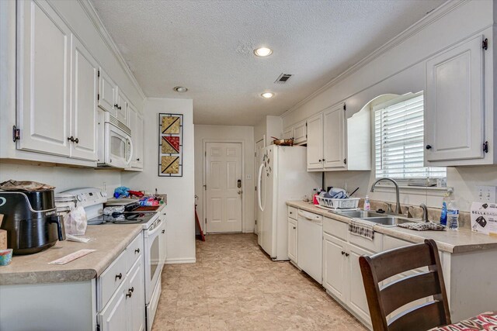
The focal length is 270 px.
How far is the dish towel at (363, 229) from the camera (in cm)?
214.1
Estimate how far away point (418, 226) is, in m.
1.815
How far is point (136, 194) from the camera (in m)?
3.312
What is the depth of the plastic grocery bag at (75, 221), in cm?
153.2
